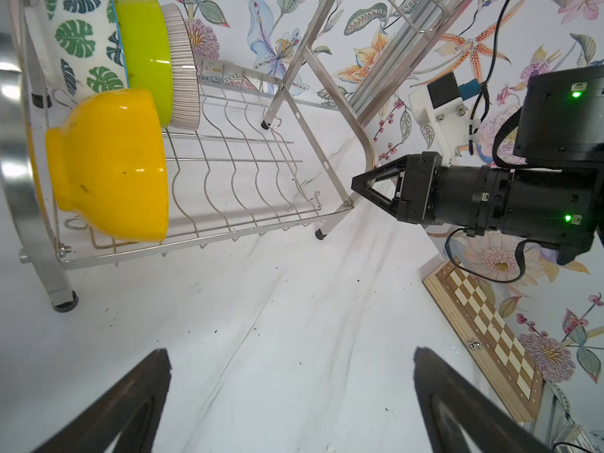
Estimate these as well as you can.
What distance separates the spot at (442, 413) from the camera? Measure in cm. 8.4
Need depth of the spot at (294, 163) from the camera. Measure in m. 0.464
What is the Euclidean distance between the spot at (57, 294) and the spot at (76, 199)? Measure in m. 0.076
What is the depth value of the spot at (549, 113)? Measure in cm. 19.1
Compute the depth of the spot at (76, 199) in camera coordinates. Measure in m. 0.164
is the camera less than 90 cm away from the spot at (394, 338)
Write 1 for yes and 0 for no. 1
